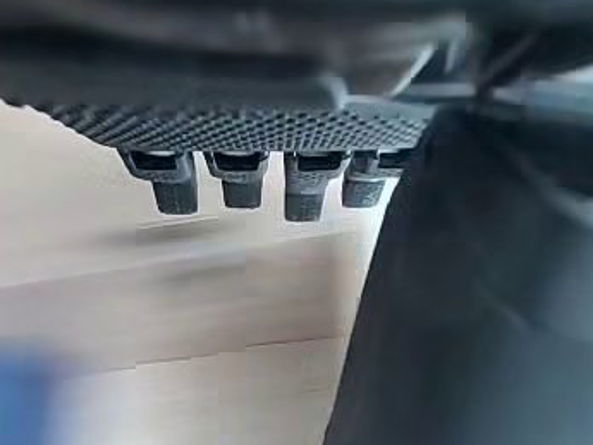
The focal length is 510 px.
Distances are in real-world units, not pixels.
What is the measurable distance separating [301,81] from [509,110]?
20mm

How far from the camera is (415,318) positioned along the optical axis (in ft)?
0.188

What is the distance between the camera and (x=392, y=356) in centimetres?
5.9

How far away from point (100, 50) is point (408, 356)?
44mm

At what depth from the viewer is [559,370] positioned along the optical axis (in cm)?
5.0

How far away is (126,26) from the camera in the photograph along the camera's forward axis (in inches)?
1.71

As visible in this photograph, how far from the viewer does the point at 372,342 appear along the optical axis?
0.063 m

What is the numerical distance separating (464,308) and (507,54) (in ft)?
0.078

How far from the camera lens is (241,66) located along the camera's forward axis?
0.047 metres

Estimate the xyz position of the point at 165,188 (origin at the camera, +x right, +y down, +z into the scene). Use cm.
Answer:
(-4.3, -1.1, 16.9)

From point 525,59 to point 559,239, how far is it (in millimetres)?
16

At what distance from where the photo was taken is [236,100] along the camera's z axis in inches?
2.00

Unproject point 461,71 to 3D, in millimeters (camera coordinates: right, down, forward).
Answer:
(14, -13, 48)

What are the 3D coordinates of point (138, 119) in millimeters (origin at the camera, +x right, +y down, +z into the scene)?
(-18, -12, 61)

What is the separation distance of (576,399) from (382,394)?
0.066 feet

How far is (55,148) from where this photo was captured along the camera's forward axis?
21.6cm

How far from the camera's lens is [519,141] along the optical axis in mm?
51
